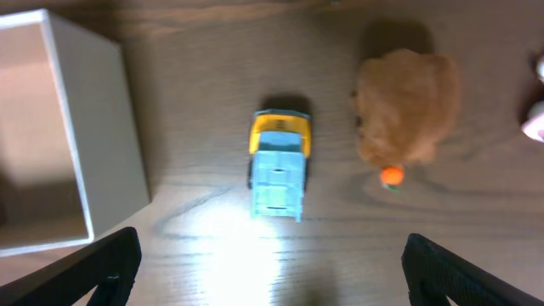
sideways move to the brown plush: right by 110 millimeters
